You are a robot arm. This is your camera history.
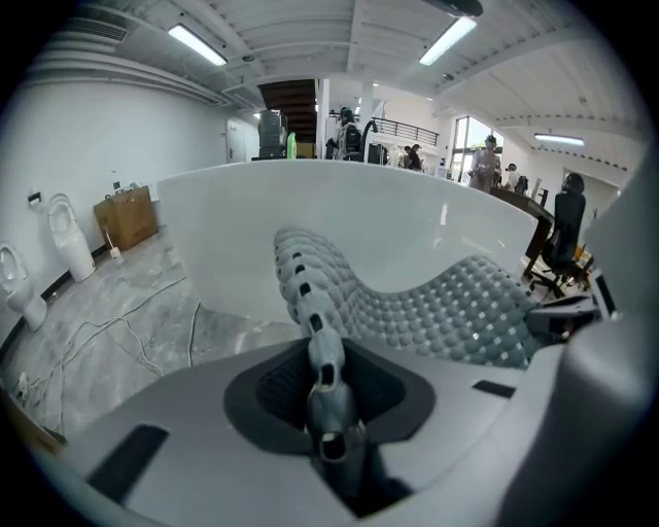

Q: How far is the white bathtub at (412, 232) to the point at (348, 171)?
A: 237 mm
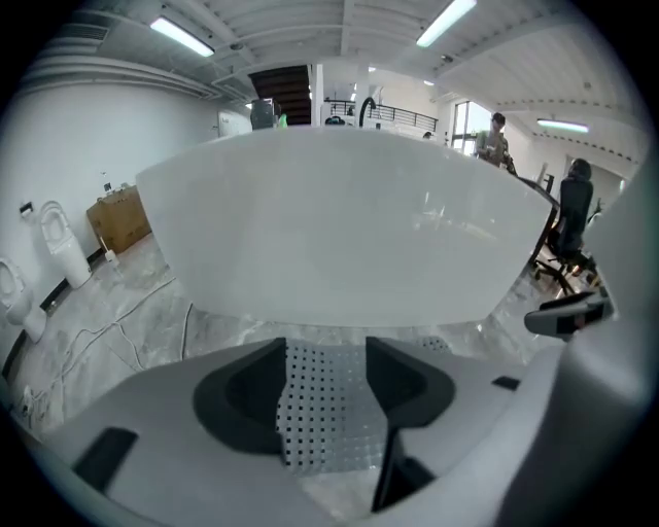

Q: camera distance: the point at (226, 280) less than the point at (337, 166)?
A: no
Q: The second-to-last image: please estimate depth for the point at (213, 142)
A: 2880 mm
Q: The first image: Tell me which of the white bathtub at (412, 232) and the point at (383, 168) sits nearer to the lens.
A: the point at (383, 168)
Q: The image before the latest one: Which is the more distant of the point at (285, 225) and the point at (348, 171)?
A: the point at (285, 225)
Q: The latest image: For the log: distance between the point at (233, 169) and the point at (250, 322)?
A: 520 mm
